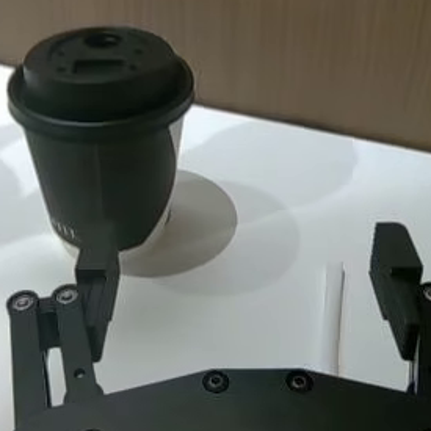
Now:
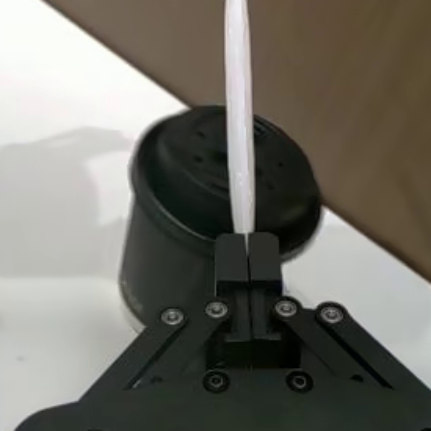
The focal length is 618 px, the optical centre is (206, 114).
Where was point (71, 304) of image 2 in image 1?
[16, 263]
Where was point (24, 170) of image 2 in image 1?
out of view
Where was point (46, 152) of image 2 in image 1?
out of view
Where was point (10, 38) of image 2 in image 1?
out of view
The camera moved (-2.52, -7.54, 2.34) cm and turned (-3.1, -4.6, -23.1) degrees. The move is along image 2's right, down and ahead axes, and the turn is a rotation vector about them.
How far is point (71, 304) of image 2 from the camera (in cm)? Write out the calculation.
In image 1: (16, 263)
Lens distortion: small
Corrected for the turn = (16, 263) rotated by (3.1, 4.6, 23.1) degrees = (34, 152)
Shift in y = 152 - 304 = -152 px
Pixels from centre = 152 - 114 = 38 px
Depth = (focal length * move down - pixels from centre * move ahead) / shift = (618 * (-7.54) - 38 * 2.34) / (-152) = (-4659.72 - 88.92) / (-152) = -4748.64 / (-152) = 31.2 cm
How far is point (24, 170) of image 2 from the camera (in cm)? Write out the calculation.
In image 1: out of view, so can't triangulate
Depth ~ 37.1 cm
